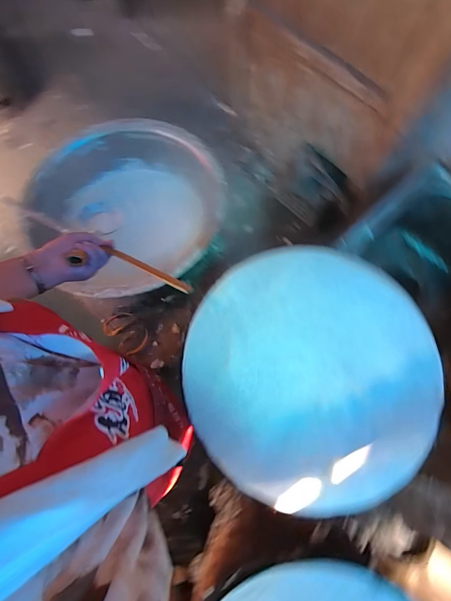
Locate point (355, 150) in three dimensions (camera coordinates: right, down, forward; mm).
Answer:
(477, -548, 1215)

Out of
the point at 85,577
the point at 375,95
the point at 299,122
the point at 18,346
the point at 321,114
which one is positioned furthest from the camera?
the point at 299,122

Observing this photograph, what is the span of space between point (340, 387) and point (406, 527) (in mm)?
681

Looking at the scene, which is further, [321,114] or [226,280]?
[321,114]

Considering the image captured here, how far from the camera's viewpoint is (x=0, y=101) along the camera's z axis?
1772 mm

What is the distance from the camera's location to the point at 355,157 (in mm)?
1236

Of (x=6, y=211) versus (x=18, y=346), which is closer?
(x=18, y=346)

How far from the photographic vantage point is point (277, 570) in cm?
44.6

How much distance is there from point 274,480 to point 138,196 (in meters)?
0.846

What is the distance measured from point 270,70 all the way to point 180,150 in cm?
60.8

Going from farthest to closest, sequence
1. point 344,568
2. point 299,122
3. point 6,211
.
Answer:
1. point 6,211
2. point 299,122
3. point 344,568

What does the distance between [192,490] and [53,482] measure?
3.751 feet

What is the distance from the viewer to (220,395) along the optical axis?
19.56 inches

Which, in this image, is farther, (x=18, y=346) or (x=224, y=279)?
(x=224, y=279)

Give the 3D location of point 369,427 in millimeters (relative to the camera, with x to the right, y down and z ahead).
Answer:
(200, 177, 463)

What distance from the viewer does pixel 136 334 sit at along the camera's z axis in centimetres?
89.6

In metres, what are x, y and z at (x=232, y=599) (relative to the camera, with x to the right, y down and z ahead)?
(0.009, 0.392, 0.436)

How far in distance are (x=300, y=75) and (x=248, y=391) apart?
1116 millimetres

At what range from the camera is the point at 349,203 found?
124.4cm

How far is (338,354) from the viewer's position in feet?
1.584

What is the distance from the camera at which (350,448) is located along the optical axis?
46.0 cm

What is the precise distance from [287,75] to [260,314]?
106.7 cm

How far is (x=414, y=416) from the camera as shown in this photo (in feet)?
1.519
